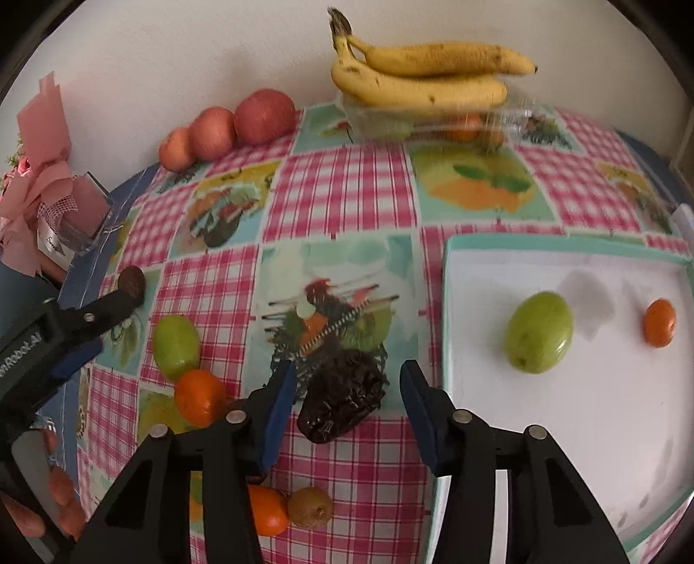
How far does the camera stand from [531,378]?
0.120 metres

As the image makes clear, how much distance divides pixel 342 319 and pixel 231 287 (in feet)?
0.306

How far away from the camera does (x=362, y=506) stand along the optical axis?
11.7 centimetres

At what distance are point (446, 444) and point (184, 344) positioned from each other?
0.542 feet

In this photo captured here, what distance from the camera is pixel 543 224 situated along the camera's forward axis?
0.496 feet

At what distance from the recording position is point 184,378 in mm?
139

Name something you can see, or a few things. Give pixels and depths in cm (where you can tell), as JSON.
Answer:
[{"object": "green fruit", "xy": [176, 345], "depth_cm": 15.1}, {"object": "dark wrinkled fruit", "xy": [342, 396], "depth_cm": 12.0}, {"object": "pink bouquet", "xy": [38, 186]}, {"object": "clear plastic box", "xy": [434, 119]}, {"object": "white tray", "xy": [607, 434]}, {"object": "small orange", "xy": [659, 322]}]

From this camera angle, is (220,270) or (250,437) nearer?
(250,437)

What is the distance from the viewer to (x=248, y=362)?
16.7 cm

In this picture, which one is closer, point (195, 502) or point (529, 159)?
point (195, 502)

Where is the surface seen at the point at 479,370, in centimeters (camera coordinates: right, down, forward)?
(7.4, 4.0, 13.0)

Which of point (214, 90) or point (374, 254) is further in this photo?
point (214, 90)

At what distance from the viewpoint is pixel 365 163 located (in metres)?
0.215

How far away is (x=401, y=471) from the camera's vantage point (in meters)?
0.121

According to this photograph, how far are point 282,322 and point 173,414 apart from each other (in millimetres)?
119

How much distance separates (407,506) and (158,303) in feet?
0.850

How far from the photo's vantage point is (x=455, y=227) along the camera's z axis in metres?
0.167

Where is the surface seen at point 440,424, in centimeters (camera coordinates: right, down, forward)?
(3.0, 4.0, 7.5)
